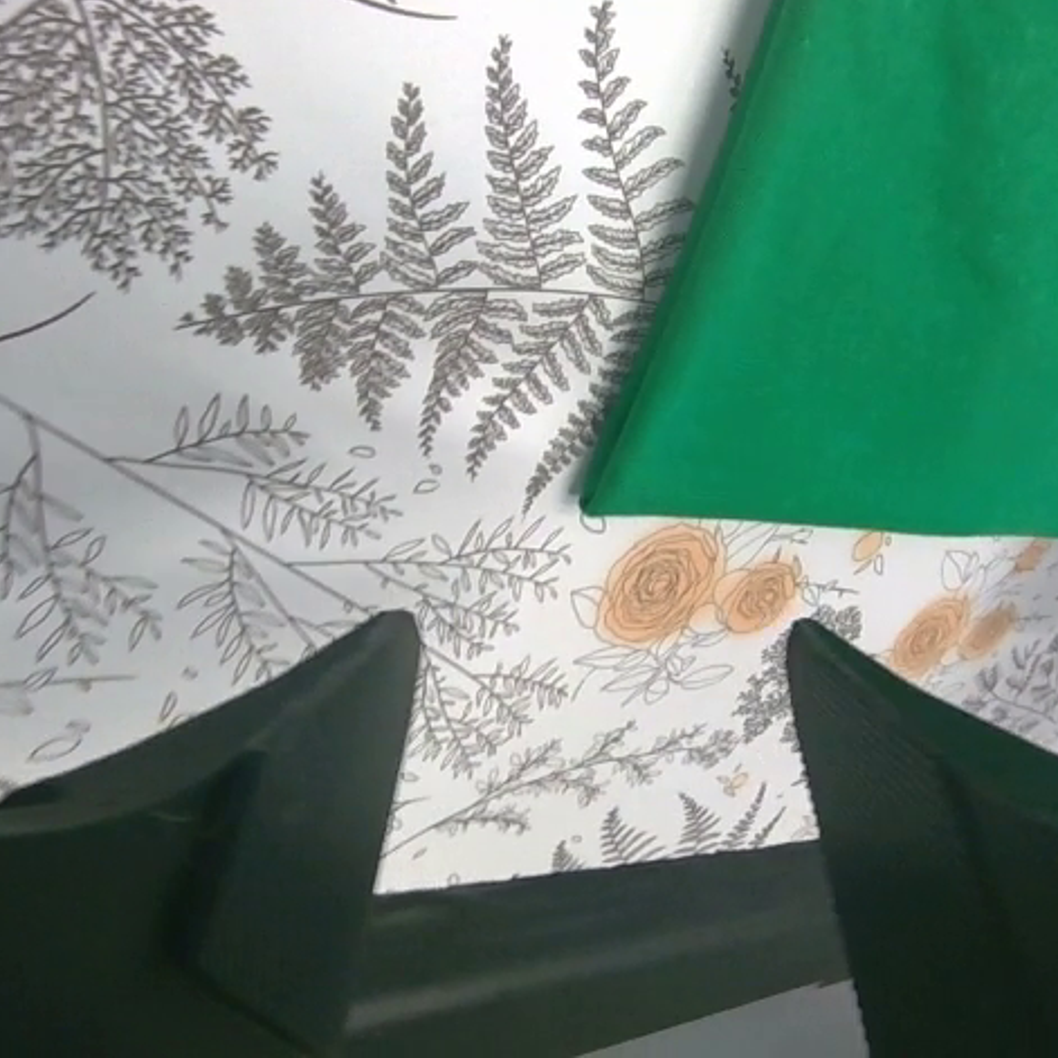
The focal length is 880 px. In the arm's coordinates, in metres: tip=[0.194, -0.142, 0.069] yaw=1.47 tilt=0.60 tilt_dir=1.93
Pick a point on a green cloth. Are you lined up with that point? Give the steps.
Green cloth: at (1007, 216)
Where the gripper would land if lowered straight down: (459, 479)
Offset right in the picture ~ 0.139 m
Offset up in the picture ~ 0.040 m
Picture right, in the arm's axes = (cos(yaw), sin(yaw)) = (cos(1.47), sin(1.47)) = (0.101, 0.995)
Picture up, in the arm's axes = (-sin(yaw), cos(yaw)) = (-0.995, 0.101)
Move = offset right * picture right + offset up * picture up = 0.139 * (0.101, 0.995) + 0.040 * (-0.995, 0.101) = (-0.026, 0.142) m
Target = tip + move = (0.194, -0.142) + (-0.026, 0.142) = (0.168, 0.000) m
Distance to move = sqrt((-0.026)**2 + 0.142**2) = 0.144 m
Lined up (within 0.02 m)? 0.144 >= 0.02, so no
